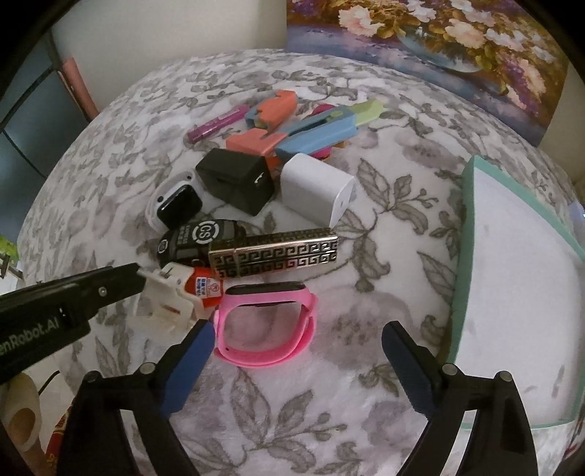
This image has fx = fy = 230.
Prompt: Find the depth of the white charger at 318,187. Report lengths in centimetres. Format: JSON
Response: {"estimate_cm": 13}

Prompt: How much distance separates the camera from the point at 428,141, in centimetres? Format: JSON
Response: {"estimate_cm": 20}

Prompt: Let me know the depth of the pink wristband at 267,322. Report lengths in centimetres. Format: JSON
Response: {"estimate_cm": 14}

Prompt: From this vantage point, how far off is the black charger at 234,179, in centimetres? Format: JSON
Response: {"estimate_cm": 14}

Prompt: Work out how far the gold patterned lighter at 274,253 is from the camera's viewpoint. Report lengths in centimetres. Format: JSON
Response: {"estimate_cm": 13}

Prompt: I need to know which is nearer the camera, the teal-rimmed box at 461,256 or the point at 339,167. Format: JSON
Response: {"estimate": "teal-rimmed box at 461,256"}

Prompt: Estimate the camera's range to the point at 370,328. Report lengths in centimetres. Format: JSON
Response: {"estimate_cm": 14}

